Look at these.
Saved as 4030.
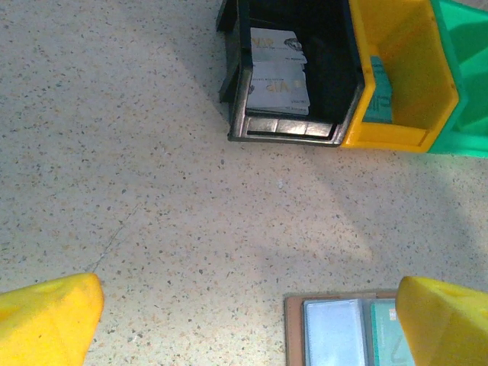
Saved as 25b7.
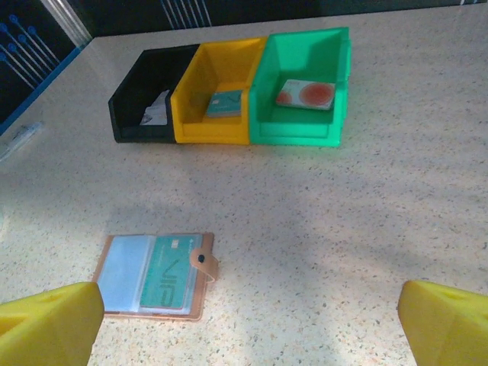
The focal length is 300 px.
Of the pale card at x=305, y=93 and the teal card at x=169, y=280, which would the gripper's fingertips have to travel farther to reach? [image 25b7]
The pale card.

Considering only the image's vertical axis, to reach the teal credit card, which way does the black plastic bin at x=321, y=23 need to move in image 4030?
Down.

